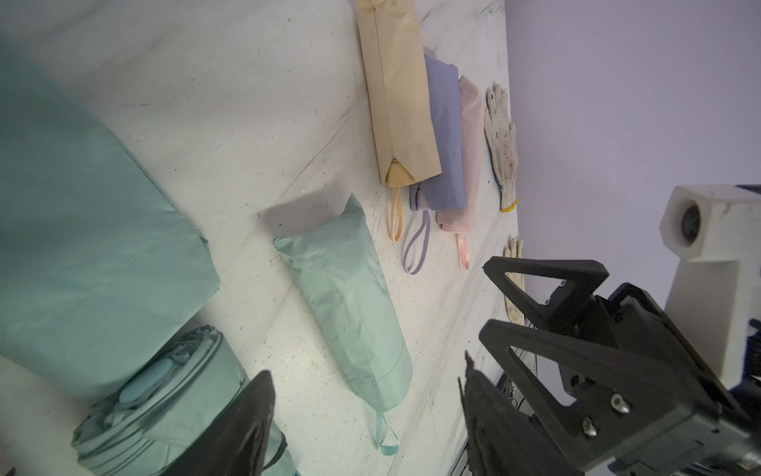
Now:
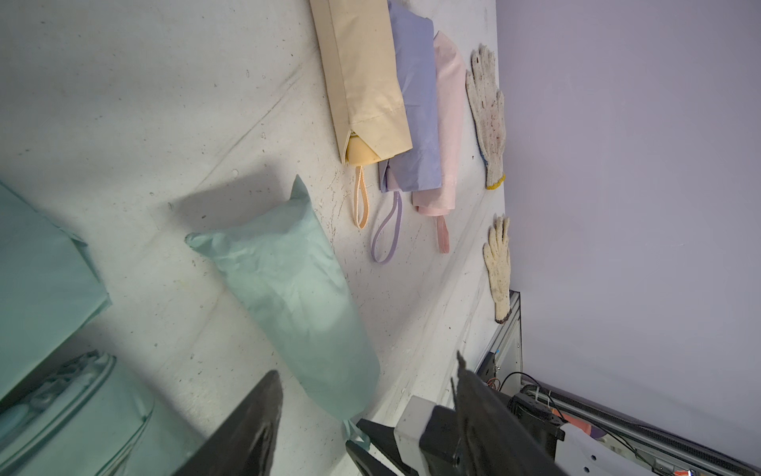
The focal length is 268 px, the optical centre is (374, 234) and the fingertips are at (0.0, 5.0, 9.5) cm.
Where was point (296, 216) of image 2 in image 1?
[353, 226]
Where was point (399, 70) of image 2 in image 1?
[431, 107]
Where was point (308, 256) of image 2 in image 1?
[363, 259]
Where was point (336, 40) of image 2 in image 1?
[384, 86]
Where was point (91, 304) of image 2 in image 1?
[212, 286]
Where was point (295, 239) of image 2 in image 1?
[354, 244]
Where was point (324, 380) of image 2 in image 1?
[370, 371]
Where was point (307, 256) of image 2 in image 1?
[363, 259]
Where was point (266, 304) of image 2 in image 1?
[328, 298]
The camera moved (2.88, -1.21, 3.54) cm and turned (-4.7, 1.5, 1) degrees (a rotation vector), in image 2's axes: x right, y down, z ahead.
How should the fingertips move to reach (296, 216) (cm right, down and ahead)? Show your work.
Same point in image 1: (353, 226)
Lens distortion: small
With the camera's turn undone = (353, 226) rotated by (4.7, -1.5, -1) degrees = (345, 204)
Shift in x = 345 − 296 = 49 px
Pixels from centre = 345 − 374 = -29 px
Depth = (focal length × move right − pixels from centre × move ahead) / shift = (268 × 2.88 − (-29) × 3.54) / 49 = (771.84 − (-102.66)) / 49 = 874.5 / 49 = 17.8 cm
Right of the camera = (x − centre x) × depth / focal length = (296 − 374) × 17.8 / 268 = -5.2 cm
Down from the camera = (y − centre y) × depth / focal length = (216 − 234) × 17.8 / 268 = -1.2 cm
From the fingertips = (right, down, depth) − fingertips = (-5.2, -1.2, 17.8) − (0.0, 5.0, 9.5) = (-5.2, -6.2, 8.3) cm
Between the fingers? no
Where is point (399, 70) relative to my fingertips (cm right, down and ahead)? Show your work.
Same point in image 1: (431, 107)
Lens distortion: small
With the camera's turn undone = (431, 107) rotated by (4.7, -1.5, -1) degrees = (424, 79)
Shift in x = 424 − 399 = 25 px
Pixels from centre = 424 − 374 = 50 px
Depth = (focal length × move right − pixels from centre × move ahead) / shift = (268 × 2.88 − 50 × 3.54) / 25 = (771.84 − 177) / 25 = 594.84 / 25 = 23.8 cm
Right of the camera ≈ 2.2 cm
Down from the camera ≈ -13.7 cm
From the fingertips = (right, down, depth) − fingertips = (2.2, -13.7, 23.8) − (0.0, 5.0, 9.5) = (2.2, -18.7, 14.3) cm
Between the fingers? no
